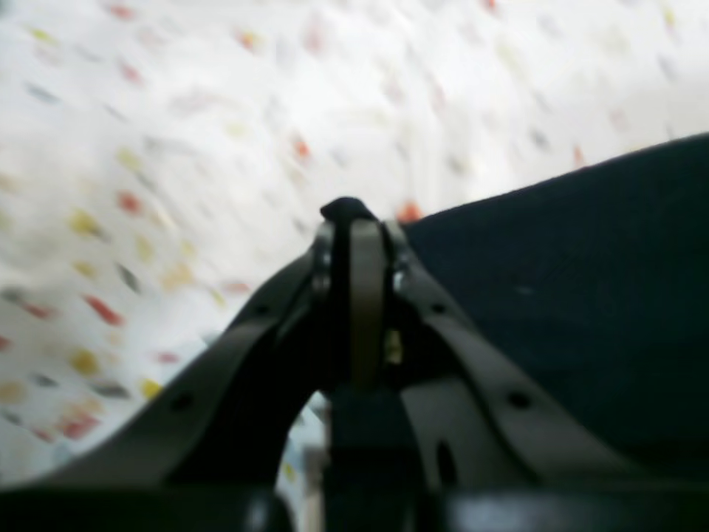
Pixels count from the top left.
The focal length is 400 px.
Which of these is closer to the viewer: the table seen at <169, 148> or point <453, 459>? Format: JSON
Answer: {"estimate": "point <453, 459>"}
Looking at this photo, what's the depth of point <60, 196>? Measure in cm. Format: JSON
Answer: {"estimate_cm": 20.4}
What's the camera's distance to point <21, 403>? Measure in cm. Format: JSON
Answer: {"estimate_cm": 19.9}
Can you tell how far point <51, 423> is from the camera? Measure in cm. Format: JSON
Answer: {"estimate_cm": 19.9}
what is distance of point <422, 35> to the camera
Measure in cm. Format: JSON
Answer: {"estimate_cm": 20.1}
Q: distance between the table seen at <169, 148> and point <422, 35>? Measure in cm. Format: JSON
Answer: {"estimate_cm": 13.9}
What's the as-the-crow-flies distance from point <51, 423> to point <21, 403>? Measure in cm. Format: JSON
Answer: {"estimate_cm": 1.8}
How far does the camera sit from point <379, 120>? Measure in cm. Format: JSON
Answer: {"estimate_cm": 20.0}
